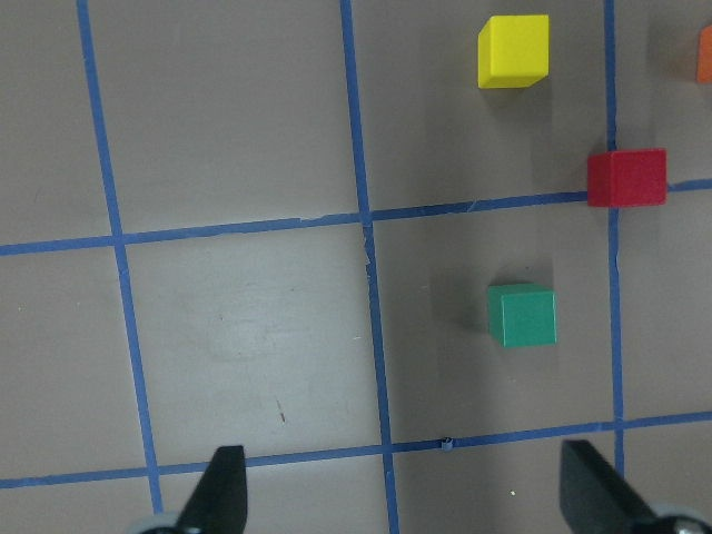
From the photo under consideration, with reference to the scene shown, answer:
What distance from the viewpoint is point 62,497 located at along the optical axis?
0.530 metres

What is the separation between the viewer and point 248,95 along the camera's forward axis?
480 mm

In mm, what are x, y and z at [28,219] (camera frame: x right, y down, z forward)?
(-318, -44, 491)

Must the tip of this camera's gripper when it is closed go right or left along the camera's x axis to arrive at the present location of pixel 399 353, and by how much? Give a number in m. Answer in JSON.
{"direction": "right", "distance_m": 0.027}

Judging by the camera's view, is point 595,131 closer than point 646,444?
Yes

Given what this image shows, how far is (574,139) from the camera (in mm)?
492

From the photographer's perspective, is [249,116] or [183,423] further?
[183,423]

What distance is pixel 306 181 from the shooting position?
491 millimetres

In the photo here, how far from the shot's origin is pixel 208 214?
1.620ft

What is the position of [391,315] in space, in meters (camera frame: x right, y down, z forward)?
(0.030, 0.049, 0.510)

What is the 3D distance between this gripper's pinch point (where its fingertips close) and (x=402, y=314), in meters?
0.351

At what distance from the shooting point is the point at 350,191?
494mm

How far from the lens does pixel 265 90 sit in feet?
1.573

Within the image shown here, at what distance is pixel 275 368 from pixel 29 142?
31.6cm

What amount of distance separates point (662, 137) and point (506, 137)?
0.496ft

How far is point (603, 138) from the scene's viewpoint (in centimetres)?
49.2

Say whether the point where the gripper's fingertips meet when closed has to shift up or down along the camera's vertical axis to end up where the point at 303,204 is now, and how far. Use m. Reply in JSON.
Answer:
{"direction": "up", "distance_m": 0.118}

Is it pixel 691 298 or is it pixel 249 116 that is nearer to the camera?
pixel 249 116

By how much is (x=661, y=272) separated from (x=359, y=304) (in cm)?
30.1

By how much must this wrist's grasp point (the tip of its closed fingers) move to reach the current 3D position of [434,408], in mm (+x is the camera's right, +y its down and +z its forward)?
(63, 87, 364)

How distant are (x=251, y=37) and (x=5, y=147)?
25.5 centimetres

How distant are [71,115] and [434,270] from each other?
0.373 meters

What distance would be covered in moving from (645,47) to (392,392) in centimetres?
41.0

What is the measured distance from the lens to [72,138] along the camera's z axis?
482 mm

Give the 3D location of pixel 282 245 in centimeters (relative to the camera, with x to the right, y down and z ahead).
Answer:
(-7.7, -2.0, 49.9)
